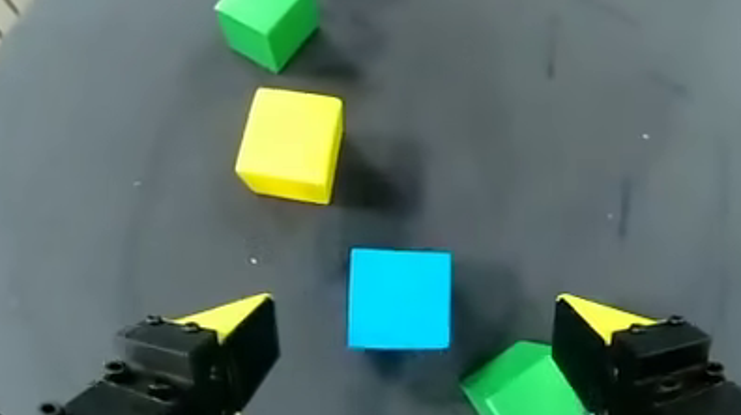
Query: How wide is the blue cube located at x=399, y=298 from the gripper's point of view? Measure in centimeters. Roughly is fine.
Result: 3 centimeters
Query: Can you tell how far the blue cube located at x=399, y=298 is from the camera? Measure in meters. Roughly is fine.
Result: 0.11 meters
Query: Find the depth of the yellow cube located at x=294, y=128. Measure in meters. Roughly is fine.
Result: 0.12 meters
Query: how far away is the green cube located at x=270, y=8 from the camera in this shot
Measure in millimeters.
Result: 134 millimeters
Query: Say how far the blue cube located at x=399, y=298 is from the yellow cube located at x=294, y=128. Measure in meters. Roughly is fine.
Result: 0.06 meters
